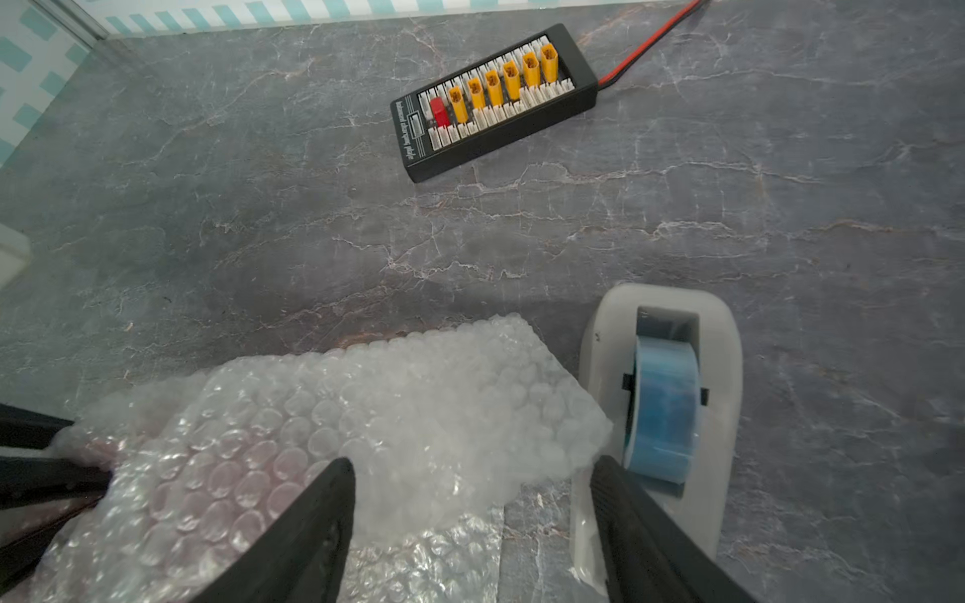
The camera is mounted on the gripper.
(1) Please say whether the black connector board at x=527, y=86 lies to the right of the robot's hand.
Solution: yes
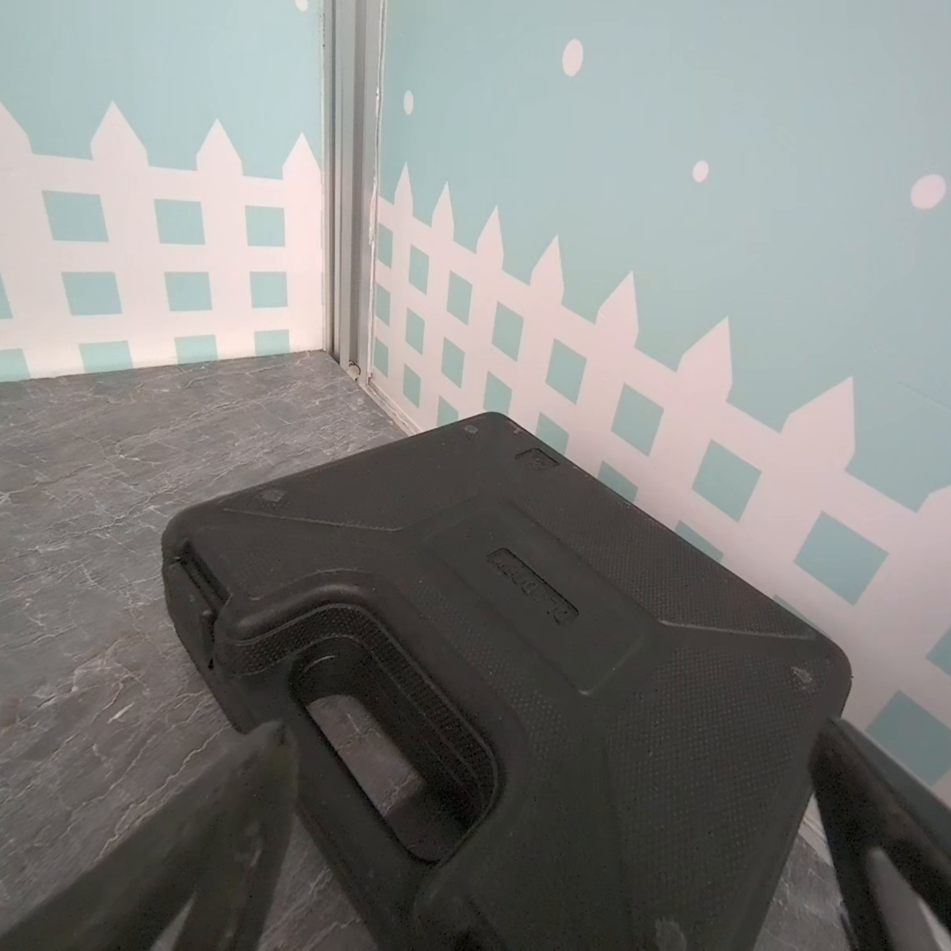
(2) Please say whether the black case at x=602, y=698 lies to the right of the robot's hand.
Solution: yes
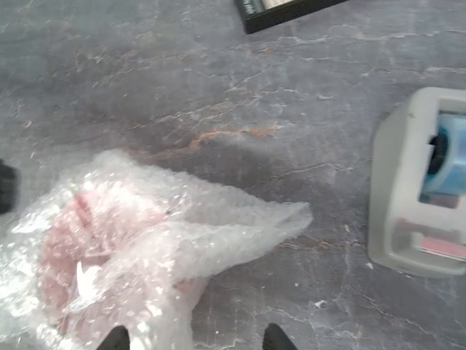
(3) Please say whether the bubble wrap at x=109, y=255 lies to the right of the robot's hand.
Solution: no
